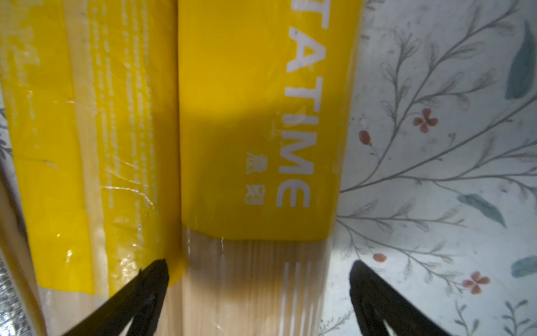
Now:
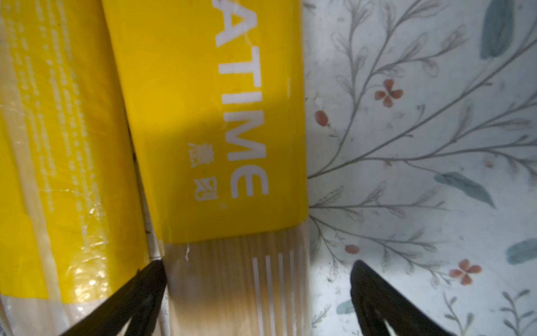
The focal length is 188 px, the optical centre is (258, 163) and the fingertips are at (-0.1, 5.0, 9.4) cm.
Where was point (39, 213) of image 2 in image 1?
[97, 208]
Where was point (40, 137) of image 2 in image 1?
[109, 136]
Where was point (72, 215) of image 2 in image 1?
[130, 213]
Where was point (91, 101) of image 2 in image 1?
[160, 105]
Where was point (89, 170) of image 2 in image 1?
[150, 171]
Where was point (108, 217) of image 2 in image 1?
[162, 217]
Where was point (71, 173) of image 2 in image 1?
[134, 172]
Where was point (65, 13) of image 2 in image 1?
[148, 20]
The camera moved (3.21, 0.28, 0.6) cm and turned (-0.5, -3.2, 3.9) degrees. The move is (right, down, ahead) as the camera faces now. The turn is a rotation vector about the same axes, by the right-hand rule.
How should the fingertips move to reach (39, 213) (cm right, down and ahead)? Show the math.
In image 1: (97, 208)
Lens distortion: small
Corrected for the turn = (97, 208) rotated by (0.5, 3.2, -3.9) degrees = (118, 214)
Disparity in x = 118 − 39 = 79 px
Pixels from centre = 118 − 258 = -140 px
Depth = (focal length × move right − pixels from centre × move ahead) / disparity = (188 × 3.21 − (-140) × 0.6) / 79 = (603.48 − (-84)) / 79 = 687.48 / 79 = 8.7 cm
Right of the camera = (x − centre x) × depth / focal length = (39 − 258) × 8.7 / 188 = -10.1 cm
Down from the camera = (y − centre y) × depth / focal length = (213 − 163) × 8.7 / 188 = 2.3 cm
From the fingertips = (right, down, depth) − fingertips = (-10.1, 2.3, 8.7) − (-0.1, 5.0, 9.4) = (-10.0, -2.7, -0.7) cm
Between the fingers? no
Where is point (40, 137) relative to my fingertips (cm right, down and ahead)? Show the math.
In image 1: (109, 136)
Lens distortion: small
Corrected for the turn = (109, 136) rotated by (0.5, 3.2, -3.9) degrees = (124, 145)
Disparity in x = 124 − 40 = 84 px
Pixels from centre = 124 − 258 = -134 px
Depth = (focal length × move right − pixels from centre × move ahead) / disparity = (188 × 3.21 − (-134) × 0.6) / 84 = (603.48 − (-80.4)) / 84 = 683.88 / 84 = 8.1 cm
Right of the camera = (x − centre x) × depth / focal length = (40 − 258) × 8.1 / 188 = -9.4 cm
Down from the camera = (y − centre y) × depth / focal length = (137 − 163) × 8.1 / 188 = -1.1 cm
From the fingertips = (right, down, depth) − fingertips = (-9.4, -1.1, 8.1) − (-0.1, 5.0, 9.4) = (-9.3, -6.1, -1.3) cm
Between the fingers? no
